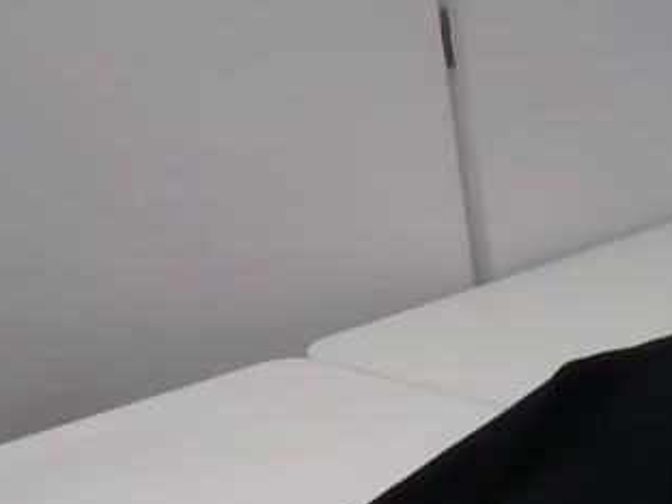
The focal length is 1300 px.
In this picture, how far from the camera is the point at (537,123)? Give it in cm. 102.8
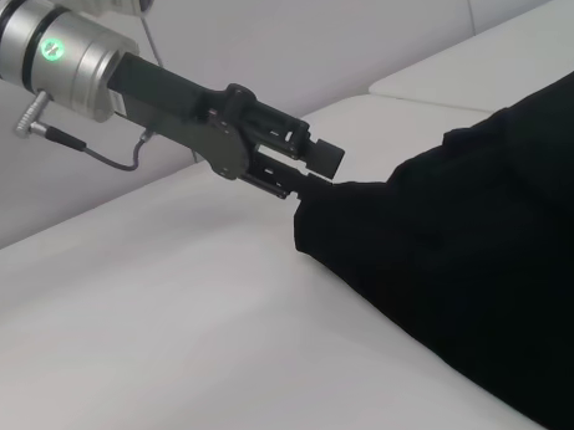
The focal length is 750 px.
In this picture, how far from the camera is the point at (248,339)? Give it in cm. 43.7
